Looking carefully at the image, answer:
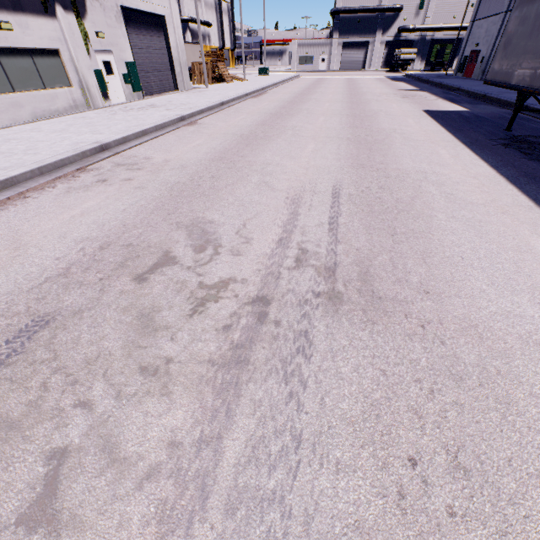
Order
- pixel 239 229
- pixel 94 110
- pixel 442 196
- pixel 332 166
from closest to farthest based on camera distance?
pixel 239 229
pixel 442 196
pixel 332 166
pixel 94 110

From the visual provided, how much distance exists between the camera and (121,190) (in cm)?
574

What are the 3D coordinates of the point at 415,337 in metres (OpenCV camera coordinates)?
(1.42, 0.65, 2.63)

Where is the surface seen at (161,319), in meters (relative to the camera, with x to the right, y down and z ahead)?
(-1.15, 0.52, 2.85)

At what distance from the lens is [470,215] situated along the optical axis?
15.1 feet

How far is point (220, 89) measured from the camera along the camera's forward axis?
2245cm

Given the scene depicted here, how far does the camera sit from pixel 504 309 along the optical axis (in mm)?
2902

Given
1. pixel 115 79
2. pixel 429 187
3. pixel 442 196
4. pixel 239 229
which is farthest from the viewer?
pixel 115 79

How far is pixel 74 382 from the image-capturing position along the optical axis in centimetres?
230

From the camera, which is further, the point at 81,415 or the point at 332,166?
the point at 332,166

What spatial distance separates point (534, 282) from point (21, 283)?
625 centimetres

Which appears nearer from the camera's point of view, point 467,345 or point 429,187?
point 467,345

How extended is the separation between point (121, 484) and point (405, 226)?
458 centimetres

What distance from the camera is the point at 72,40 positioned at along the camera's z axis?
12922 millimetres

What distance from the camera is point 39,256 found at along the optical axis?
3.82 metres

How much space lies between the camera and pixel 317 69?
56.2m

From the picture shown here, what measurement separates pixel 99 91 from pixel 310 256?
17.5 metres

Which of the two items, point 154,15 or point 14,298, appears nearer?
point 14,298

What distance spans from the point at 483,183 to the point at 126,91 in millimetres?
19699

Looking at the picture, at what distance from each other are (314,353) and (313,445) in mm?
763

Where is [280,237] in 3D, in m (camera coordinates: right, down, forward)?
(0.16, -0.50, 4.13)

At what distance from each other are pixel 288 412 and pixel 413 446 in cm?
89

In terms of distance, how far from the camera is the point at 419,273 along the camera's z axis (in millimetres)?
3395
